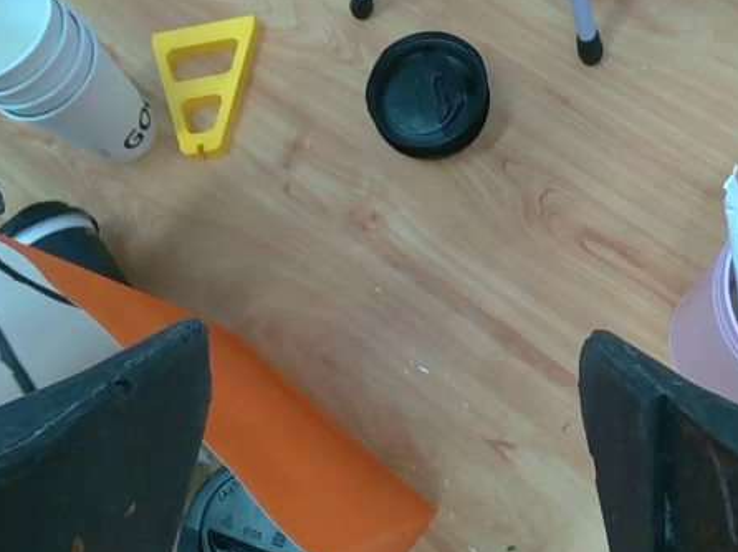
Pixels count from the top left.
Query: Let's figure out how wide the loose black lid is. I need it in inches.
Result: 3.6 in.
